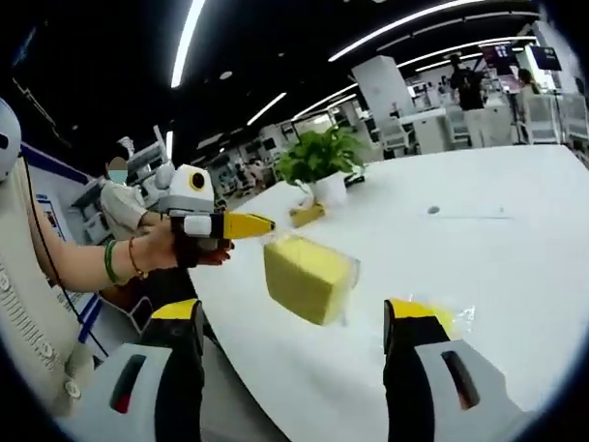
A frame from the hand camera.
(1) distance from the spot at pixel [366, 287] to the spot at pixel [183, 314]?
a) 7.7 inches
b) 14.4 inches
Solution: b)
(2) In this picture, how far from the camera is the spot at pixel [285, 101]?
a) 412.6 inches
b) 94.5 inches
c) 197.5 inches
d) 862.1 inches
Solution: c)
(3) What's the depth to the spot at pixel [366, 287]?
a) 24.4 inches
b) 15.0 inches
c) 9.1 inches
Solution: b)
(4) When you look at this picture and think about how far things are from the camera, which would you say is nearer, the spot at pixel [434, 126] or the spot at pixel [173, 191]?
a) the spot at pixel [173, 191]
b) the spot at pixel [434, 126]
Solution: a)
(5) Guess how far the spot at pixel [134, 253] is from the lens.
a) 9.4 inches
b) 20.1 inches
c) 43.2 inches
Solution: a)
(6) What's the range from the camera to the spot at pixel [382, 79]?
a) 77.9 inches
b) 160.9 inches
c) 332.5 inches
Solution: b)
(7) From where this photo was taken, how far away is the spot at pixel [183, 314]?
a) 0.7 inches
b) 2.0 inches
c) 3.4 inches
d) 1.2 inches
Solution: c)
